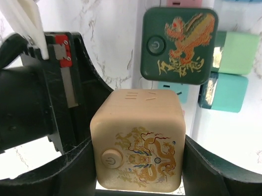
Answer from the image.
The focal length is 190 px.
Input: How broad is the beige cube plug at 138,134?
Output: 5.5 cm
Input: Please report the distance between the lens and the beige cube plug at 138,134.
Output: 11.2 cm
